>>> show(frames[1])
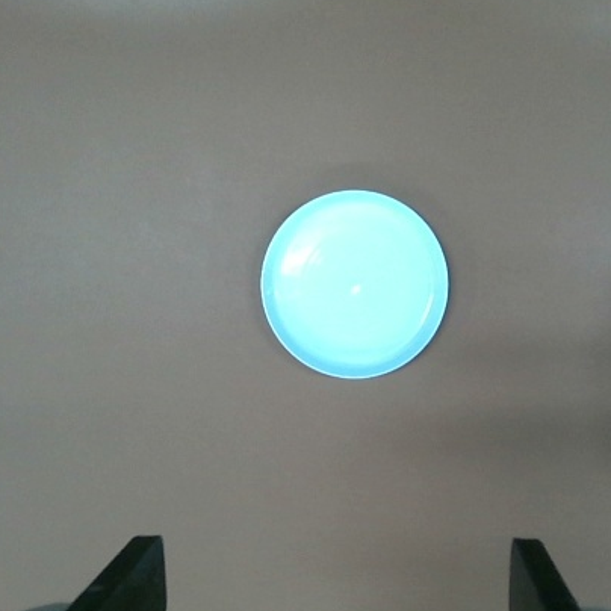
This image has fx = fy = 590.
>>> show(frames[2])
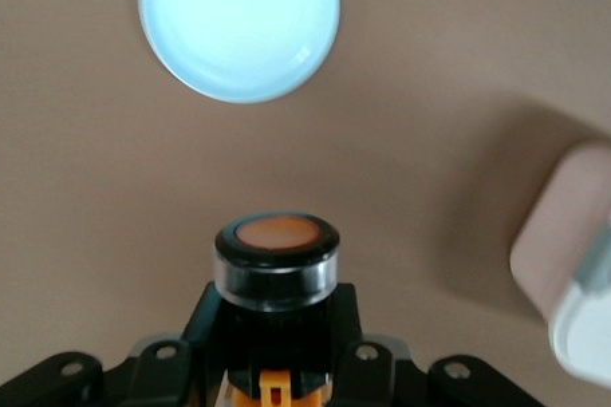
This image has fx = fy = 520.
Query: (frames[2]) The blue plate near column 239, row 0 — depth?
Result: Approximately 50.1 centimeters.
